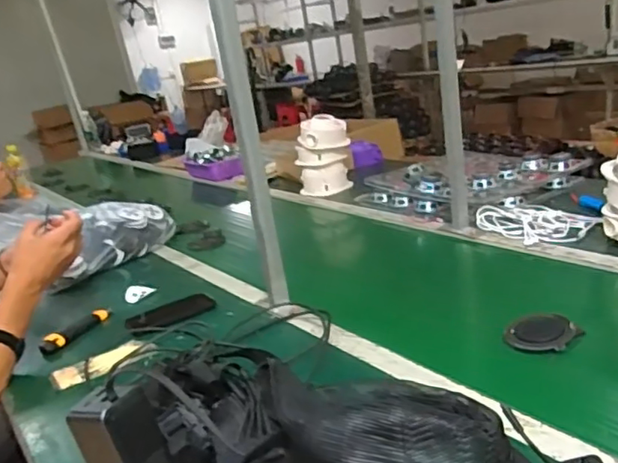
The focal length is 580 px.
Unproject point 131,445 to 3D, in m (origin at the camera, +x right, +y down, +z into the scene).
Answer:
(-0.162, 0.198, 0.533)

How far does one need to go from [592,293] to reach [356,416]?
721mm

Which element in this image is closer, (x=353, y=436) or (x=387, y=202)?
(x=353, y=436)

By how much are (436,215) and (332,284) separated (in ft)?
1.85

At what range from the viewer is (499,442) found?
0.47 m

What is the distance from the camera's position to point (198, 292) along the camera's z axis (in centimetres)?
113.3

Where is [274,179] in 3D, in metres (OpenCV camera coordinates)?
(-0.109, -0.169, 1.955)

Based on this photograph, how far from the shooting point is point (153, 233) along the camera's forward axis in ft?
4.75

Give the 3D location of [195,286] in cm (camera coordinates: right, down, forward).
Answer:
(-22.1, 11.1, 116.4)

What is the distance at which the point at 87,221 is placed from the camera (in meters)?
1.37

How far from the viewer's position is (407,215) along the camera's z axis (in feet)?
4.49

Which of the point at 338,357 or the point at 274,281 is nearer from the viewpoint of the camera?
the point at 338,357

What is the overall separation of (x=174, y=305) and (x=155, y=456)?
559 mm

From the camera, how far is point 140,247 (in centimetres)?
140.3

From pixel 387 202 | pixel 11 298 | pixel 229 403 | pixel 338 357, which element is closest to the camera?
pixel 229 403

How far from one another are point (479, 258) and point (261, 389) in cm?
67.4

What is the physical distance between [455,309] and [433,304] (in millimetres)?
86

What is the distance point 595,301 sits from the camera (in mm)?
1003

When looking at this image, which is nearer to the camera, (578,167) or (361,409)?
(361,409)

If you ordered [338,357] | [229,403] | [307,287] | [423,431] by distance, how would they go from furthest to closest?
[307,287] > [338,357] > [229,403] > [423,431]

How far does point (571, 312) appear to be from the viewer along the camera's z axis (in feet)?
3.38

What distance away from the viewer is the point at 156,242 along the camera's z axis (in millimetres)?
1446

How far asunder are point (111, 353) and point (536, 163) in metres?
1.02
